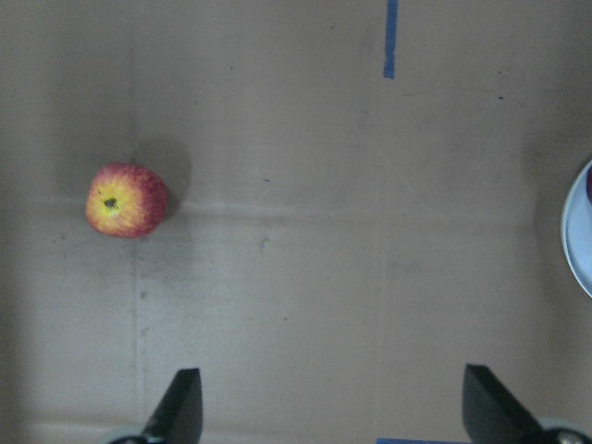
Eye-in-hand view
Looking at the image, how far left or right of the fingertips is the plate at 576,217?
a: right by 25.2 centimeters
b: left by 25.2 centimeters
a
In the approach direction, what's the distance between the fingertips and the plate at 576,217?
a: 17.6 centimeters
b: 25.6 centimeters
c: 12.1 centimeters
b
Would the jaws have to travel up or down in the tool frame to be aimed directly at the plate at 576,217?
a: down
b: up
b
